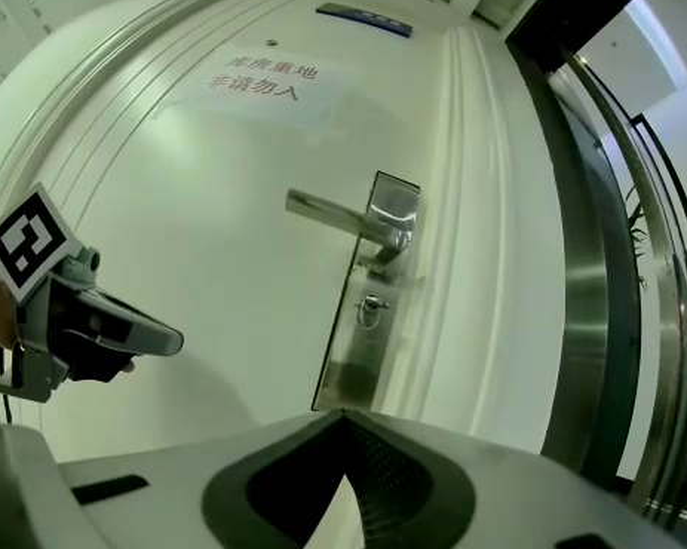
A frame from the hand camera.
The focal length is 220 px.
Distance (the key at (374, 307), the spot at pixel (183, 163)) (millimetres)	346
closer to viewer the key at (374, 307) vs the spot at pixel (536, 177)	key at (374, 307)
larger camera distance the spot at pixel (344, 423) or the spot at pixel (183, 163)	spot at pixel (183, 163)
